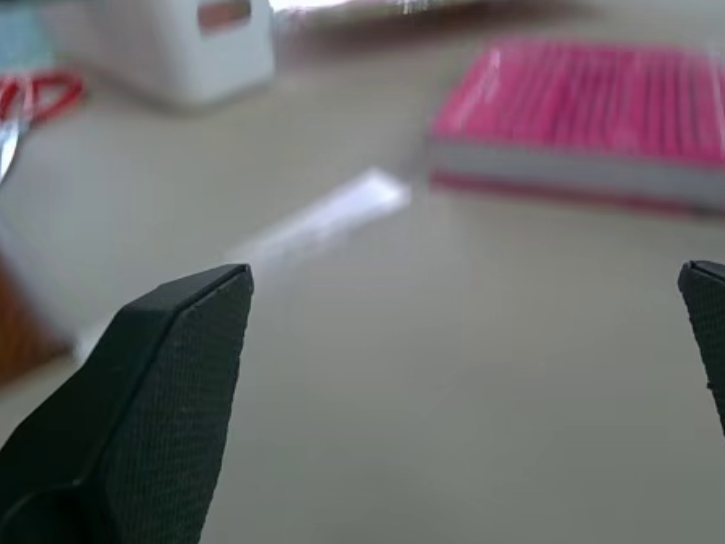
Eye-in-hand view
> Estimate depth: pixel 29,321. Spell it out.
Twenty-four centimetres.
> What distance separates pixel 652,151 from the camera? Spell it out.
Twenty-six centimetres.
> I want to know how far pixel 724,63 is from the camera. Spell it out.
Thirty-two centimetres.
